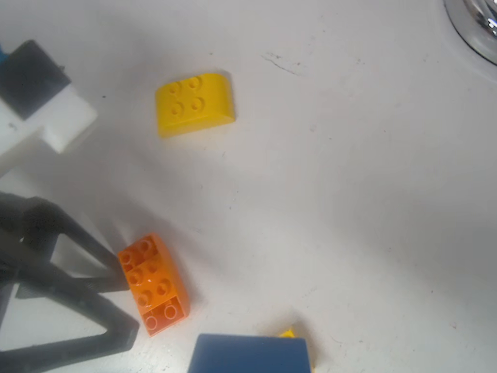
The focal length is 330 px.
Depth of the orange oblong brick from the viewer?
approximately 23.1 centimetres
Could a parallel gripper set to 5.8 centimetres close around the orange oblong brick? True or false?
true
